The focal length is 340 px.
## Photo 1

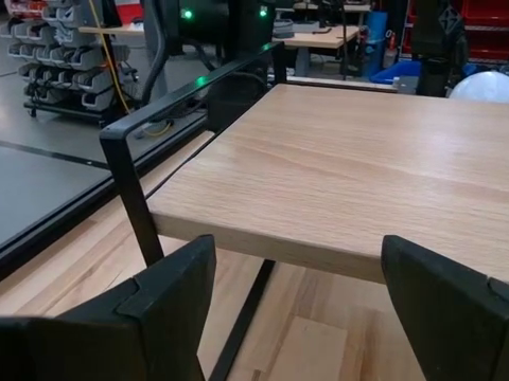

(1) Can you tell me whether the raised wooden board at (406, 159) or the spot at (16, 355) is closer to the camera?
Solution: The spot at (16, 355)
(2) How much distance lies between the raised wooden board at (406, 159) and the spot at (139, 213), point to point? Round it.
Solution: Approx. 14 cm
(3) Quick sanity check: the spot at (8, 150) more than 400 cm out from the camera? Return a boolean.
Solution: False
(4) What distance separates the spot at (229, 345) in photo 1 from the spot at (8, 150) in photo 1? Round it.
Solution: Approx. 296 cm
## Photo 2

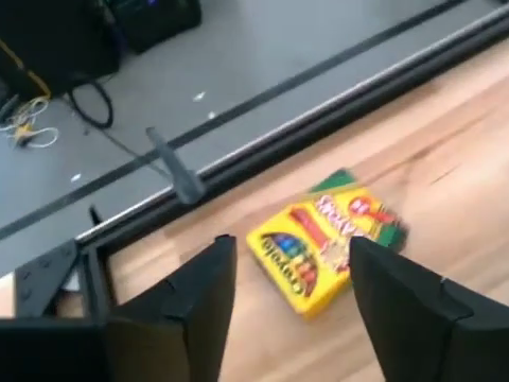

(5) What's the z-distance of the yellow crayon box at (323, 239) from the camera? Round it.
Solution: Approx. 25 cm
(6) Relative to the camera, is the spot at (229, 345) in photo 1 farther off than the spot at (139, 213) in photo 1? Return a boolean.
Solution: True
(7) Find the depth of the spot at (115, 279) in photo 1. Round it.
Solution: Approx. 31 cm
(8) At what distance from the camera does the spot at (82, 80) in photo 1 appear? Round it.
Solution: Approx. 274 cm
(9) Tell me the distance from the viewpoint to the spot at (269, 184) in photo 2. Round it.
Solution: Approx. 32 cm
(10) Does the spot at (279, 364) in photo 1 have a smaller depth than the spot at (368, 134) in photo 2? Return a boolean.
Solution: True
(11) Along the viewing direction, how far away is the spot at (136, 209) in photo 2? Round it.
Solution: Approx. 32 cm
